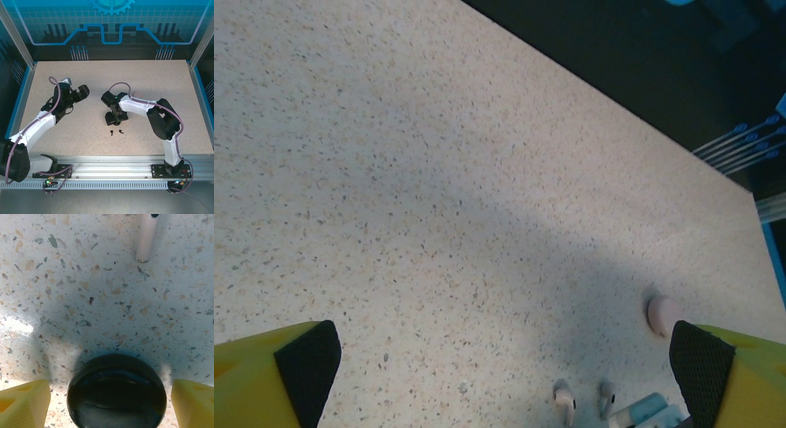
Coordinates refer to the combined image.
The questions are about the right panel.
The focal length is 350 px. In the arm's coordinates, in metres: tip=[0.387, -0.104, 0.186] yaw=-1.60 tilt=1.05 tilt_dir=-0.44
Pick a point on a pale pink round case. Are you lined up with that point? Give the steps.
Pale pink round case: pixel (661, 314)
Where the gripper would land if it went straight down: (353, 360)
Gap right in the image ≈ 0.322 m
Gap up in the image ≈ 0.056 m
Image right, in the arm's axes = (cos(yaw), sin(yaw)) = (cos(-1.60), sin(-1.60)) = (-0.029, -1.000)
Image up, in the arm's axes = (-sin(yaw), cos(yaw)) = (1.000, -0.029)
Move = gap right · image right + gap up · image up = 0.322 · (-0.029, -1.000) + 0.056 · (1.000, -0.029) = (0.047, -0.324) m
Goal = tip + move = (0.387, -0.104) + (0.047, -0.324) = (0.434, -0.428) m
Length of the move = √(0.047² + (-0.324)²) = 0.327 m
Lined up (within 0.02 m)? 0.327 ≥ 0.02, so no
